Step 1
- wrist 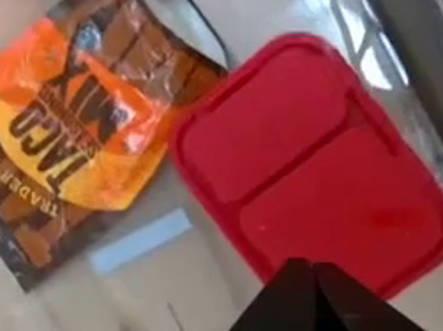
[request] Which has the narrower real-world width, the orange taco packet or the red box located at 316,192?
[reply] red box
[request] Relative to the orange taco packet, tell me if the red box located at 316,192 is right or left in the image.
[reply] right
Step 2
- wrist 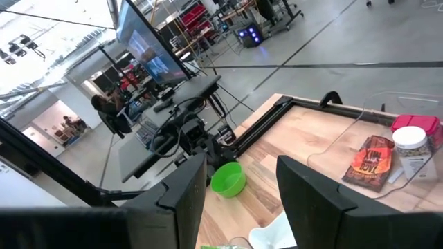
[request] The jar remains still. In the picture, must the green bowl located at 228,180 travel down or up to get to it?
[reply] up
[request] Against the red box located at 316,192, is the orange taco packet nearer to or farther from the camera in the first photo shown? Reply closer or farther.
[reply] farther
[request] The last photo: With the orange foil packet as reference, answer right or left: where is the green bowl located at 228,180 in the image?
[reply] left
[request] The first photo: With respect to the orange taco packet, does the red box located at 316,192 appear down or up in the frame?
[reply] down
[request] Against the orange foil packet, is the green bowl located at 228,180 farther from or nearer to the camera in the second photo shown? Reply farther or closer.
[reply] farther
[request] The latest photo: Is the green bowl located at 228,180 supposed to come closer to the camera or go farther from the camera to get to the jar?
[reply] closer
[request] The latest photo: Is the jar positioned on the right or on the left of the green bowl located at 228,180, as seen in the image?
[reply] right
